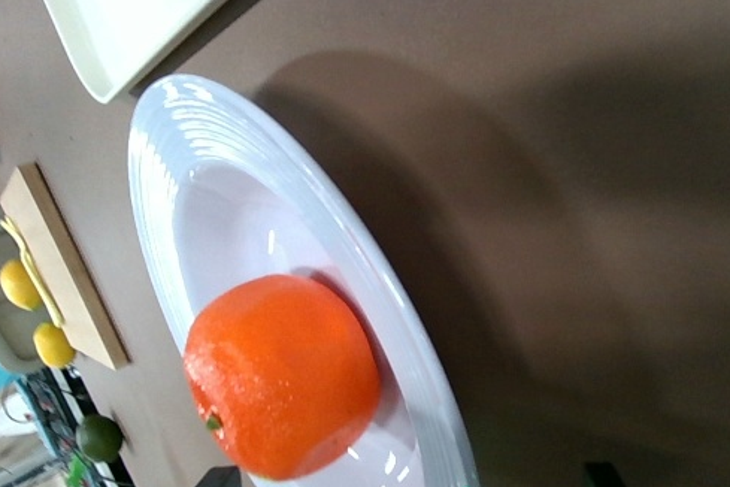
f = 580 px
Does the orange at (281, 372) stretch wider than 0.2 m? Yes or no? no
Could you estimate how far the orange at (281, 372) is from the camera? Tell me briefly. The orange at (281, 372) sits about 0.185 m away.
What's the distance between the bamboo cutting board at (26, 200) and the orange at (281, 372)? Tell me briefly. About 0.636 m, straight-line.
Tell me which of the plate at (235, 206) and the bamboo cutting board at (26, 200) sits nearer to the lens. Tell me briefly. The nearer one is the plate.
